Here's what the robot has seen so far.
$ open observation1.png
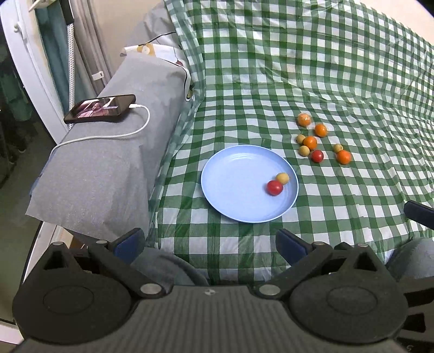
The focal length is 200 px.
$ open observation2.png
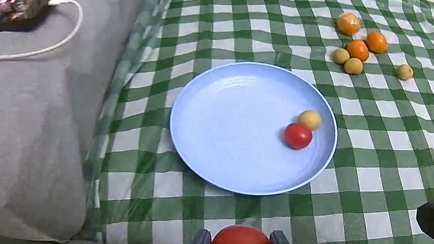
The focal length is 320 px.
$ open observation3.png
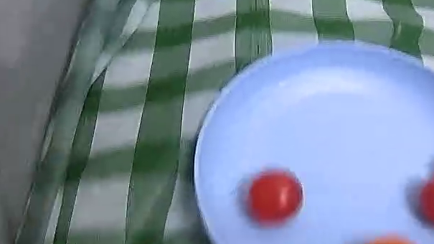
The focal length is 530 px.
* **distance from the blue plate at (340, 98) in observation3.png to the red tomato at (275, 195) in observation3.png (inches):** 3.8
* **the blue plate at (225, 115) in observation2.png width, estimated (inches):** 7.8
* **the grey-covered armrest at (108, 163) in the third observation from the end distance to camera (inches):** 11.2
